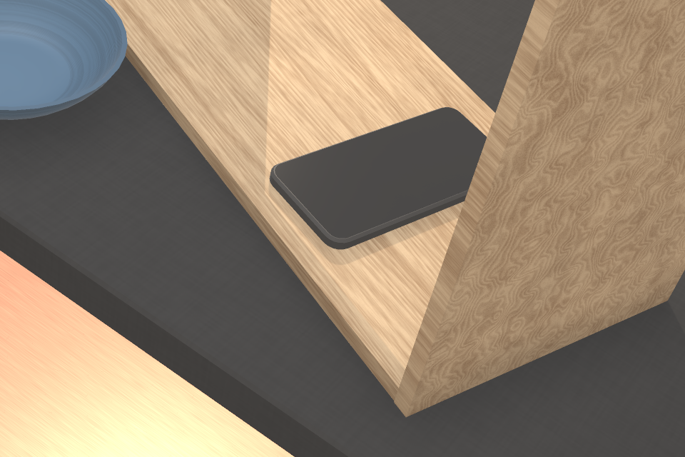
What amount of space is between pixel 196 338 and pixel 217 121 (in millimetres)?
158

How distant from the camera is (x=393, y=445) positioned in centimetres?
57.3

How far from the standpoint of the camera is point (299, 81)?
2.447ft

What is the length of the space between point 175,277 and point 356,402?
0.384 feet

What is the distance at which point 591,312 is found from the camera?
62.9 cm

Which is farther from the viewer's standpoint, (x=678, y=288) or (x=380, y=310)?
(x=678, y=288)

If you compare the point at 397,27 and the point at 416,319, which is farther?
the point at 397,27

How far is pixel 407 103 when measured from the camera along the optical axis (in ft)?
2.462

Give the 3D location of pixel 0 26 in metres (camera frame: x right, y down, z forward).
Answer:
(-0.210, -0.124, 0.736)

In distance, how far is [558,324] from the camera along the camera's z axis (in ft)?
2.019

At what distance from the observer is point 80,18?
73.6 cm

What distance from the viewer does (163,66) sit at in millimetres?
731

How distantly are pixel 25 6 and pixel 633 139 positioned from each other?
0.402m

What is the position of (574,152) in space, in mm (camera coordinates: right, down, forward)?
(97, -32, 501)

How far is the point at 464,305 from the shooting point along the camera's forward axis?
54.0 cm

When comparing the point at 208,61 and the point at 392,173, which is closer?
the point at 392,173

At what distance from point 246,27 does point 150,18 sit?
0.203ft
